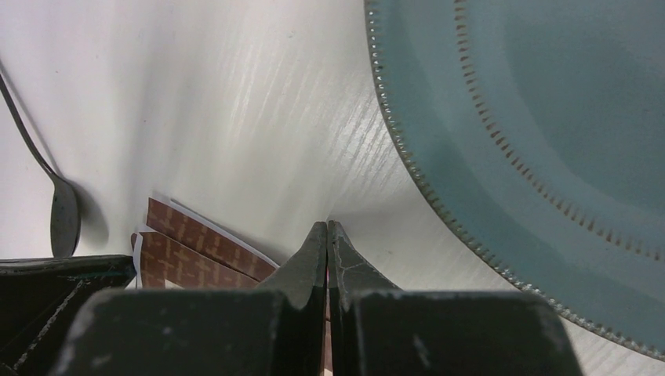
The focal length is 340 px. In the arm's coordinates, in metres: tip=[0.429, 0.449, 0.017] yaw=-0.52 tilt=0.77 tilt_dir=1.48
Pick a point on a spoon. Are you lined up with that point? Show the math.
Spoon: pixel (65, 215)
Where the gripper would land if it went straight down: (330, 224)
Gap right in the image: about -0.182 m
Gap up in the image: about -0.013 m, after correcting for the viewing angle (in raw pixels, the point is above the landing spot)
Image right, in the arm's axes = (cos(yaw), sin(yaw)) = (cos(-0.52), sin(-0.52)) = (0.868, -0.497)
Image up, in the arm's axes = (-sin(yaw), cos(yaw)) = (0.497, 0.868)
Move = gap right * image right + gap up * image up = -0.182 * (0.868, -0.497) + (-0.013) * (0.497, 0.868) = (-0.164, 0.079) m
Target = tip + move = (0.429, 0.449) + (-0.164, 0.079) = (0.265, 0.528) m
Distance to move = sqrt((-0.164)^2 + 0.079^2) = 0.182 m
Lined up (within 0.02 m)? 0.182 >= 0.02, so no
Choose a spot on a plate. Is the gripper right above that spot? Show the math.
Plate: pixel (520, 81)
Where the gripper would land if it went straight down: (330, 224)
Gap right in the image: about 0.069 m
Gap up in the image: about 0.058 m
Image right, in the arm's axes = (cos(yaw), sin(yaw)) = (cos(-0.52), sin(-0.52)) = (0.868, -0.497)
Image up, in the arm's axes = (-sin(yaw), cos(yaw)) = (0.497, 0.868)
Move = gap right * image right + gap up * image up = 0.069 * (0.868, -0.497) + 0.058 * (0.497, 0.868) = (0.089, 0.016) m
Target = tip + move = (0.429, 0.449) + (0.089, 0.016) = (0.518, 0.465) m
Distance to move = sqrt(0.089^2 + 0.016^2) = 0.090 m
Lined up (within 0.02 m)? 0.090 >= 0.02, so no
